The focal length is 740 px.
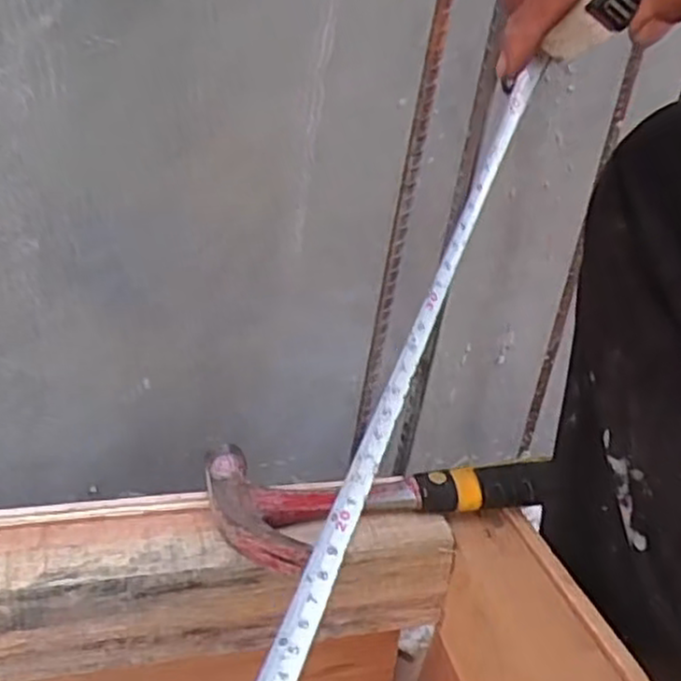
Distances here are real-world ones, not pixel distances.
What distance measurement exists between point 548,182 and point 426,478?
280mm

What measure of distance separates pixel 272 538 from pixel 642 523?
19.8 cm

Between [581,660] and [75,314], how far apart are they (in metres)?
0.387

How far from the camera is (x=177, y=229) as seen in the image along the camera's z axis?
51.1cm

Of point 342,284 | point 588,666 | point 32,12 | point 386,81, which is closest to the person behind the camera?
point 588,666

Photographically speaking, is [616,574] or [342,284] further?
[342,284]

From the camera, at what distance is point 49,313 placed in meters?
0.513

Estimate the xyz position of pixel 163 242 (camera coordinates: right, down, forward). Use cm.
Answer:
(-12.3, -6.8, 51.2)

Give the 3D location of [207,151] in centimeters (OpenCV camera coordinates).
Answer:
(-8.9, -12.6, 49.3)

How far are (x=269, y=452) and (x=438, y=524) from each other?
214 mm

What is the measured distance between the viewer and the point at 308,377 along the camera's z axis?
23.71 inches

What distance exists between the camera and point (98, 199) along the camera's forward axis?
1.584ft

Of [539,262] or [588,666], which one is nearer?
[588,666]

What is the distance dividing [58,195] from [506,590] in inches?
14.42

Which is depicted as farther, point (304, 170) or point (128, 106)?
point (304, 170)

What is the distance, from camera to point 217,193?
508 millimetres

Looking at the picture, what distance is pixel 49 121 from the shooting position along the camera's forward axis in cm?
45.4

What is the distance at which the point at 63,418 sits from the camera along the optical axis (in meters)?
0.549

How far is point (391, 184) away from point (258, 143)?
10.5 cm

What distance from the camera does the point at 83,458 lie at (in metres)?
0.567

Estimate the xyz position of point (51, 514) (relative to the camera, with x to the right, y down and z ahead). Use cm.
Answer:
(-16.2, 9.8, 40.9)

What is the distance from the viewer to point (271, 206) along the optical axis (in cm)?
52.6

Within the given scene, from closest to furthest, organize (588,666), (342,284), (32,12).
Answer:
(588,666) → (32,12) → (342,284)
